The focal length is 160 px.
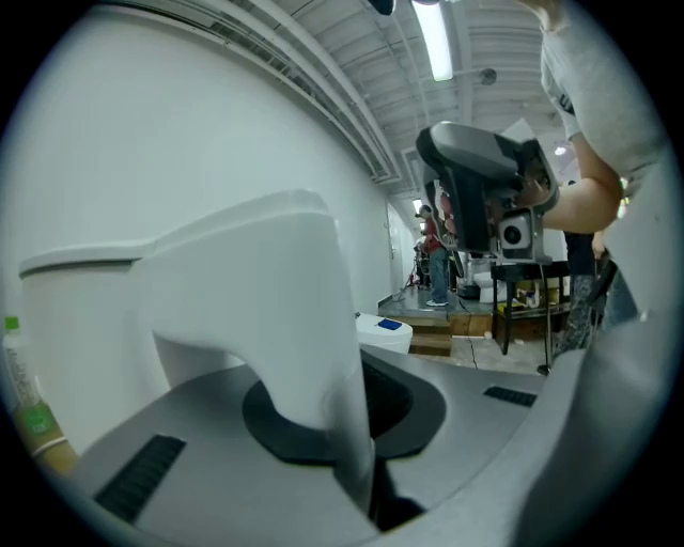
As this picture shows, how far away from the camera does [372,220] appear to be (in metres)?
2.054

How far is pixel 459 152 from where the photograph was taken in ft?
0.236

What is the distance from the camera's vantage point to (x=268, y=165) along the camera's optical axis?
776mm

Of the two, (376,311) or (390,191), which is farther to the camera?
(390,191)

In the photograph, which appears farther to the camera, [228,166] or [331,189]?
[331,189]

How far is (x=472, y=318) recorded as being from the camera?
137.7 centimetres

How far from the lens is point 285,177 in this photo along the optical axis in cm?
88.3

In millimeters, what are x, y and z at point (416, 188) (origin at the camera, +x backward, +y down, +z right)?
(-2535, -1478, 1314)

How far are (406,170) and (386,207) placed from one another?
0.725 meters

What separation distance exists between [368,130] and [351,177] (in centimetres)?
54.4

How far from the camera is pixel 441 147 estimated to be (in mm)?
74

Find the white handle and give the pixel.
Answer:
(311, 352)

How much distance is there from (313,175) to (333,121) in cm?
69.6

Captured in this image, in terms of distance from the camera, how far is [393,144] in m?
1.763

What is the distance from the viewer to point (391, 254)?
2714 millimetres

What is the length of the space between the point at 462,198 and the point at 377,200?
2.504 m

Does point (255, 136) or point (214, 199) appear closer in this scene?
point (214, 199)

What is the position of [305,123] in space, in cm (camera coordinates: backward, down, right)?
(-102.0, -120.8, -30.2)
